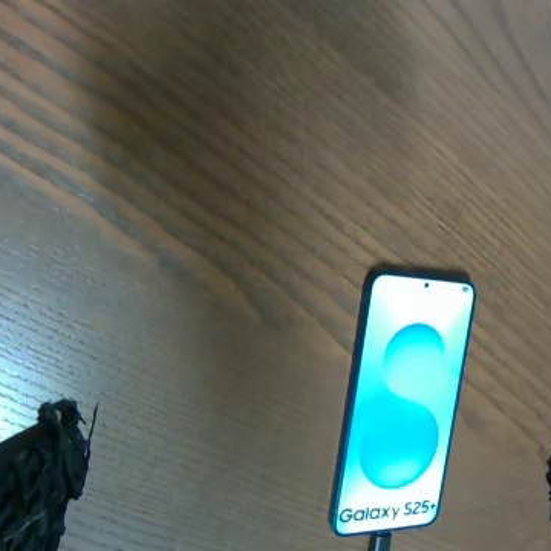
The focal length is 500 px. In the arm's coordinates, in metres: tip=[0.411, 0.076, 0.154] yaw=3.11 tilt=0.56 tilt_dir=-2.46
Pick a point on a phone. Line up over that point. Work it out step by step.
Phone: pixel (417, 303)
Spot straight below the gripper: (170, 314)
Offset right in the picture ≈ 0.137 m
Offset up in the picture ≈ -0.001 m
Picture right, in the arm's axes = (cos(yaw), sin(yaw)) = (cos(3.11), sin(3.11)) = (-1.000, 0.032)
Picture up, in the arm's axes = (-sin(yaw), cos(yaw)) = (-0.032, -1.000)
Move = offset right × picture right + offset up × picture up = 0.137 × (-1.000, 0.032) + (-0.001) × (-0.032, -1.000) = (-0.137, 0.005) m
Goal = tip + move = (0.411, 0.076) + (-0.137, 0.005) = (0.274, 0.081) m
Distance to move = √((-0.137)² + 0.005²) = 0.137 m
Lined up already (within 0.02 m)? 0.137 ≥ 0.02, so no
